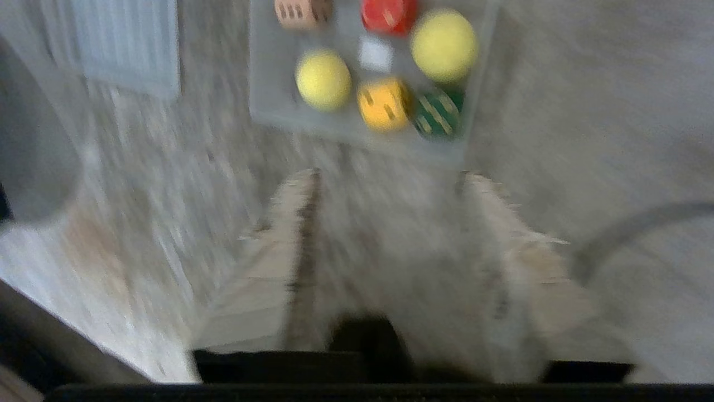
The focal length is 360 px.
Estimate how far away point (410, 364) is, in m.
0.58
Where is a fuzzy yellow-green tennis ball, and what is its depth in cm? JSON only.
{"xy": [444, 42], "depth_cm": 37.6}
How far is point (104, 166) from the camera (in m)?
0.79
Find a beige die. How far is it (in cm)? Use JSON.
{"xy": [296, 20], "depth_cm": 44.5}
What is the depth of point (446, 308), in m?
0.52
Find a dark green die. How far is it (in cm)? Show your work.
Position in the image: (439, 104)
Edge pixels: (437, 139), (439, 90)
Size in the image = sqrt((439 - 437)^2 + (139 - 90)^2) = 49 px
Actual size ≈ 5.5 cm
Depth = focal length * actual size / size in the image = 360 * 5.5 / 49 = 40.4 cm
